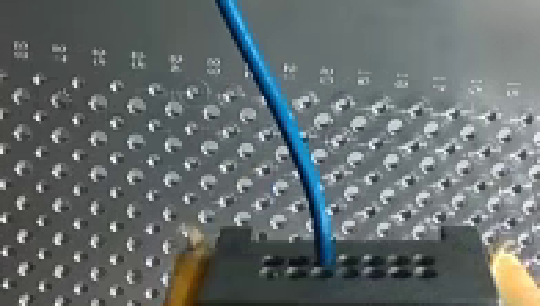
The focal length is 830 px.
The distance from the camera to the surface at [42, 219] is 18.7 inches.
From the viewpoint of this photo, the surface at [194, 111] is 17.7 inches away.
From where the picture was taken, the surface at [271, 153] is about 17.8 inches away.
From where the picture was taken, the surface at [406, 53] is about 17.0 inches away.
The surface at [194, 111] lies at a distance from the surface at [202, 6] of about 2.2 inches.
